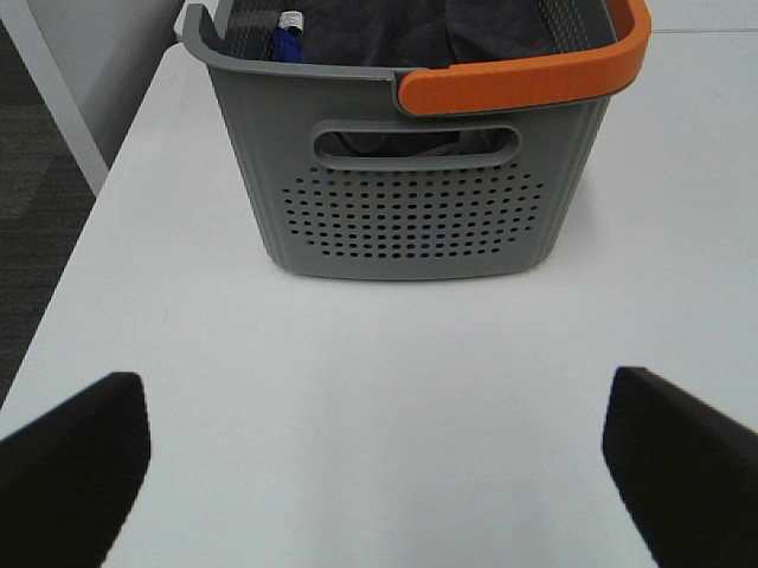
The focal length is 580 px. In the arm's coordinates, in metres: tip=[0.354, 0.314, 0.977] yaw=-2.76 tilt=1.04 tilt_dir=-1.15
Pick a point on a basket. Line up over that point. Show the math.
Basket: at (415, 213)
Spot straight below the gripper: below the picture
Error right in the picture ≈ 0.019 m
Error up in the picture ≈ 0.212 m
Picture right, in the arm's axes = (cos(yaw), sin(yaw)) = (cos(-2.76), sin(-2.76)) = (-0.928, -0.372)
Picture up, in the arm's axes = (-sin(yaw), cos(yaw)) = (0.372, -0.928)
Move = error right × picture right + error up × picture up = 0.019 × (-0.928, -0.372) + 0.212 × (0.372, -0.928) = (0.061, -0.204) m
Goal = tip + move = (0.354, 0.314) + (0.061, -0.204) = (0.415, 0.110) m
Length of the move = √(0.061² + (-0.204)²) = 0.213 m
Lined up before moving (within 0.02 m)? 0.213 ≥ 0.02, so no
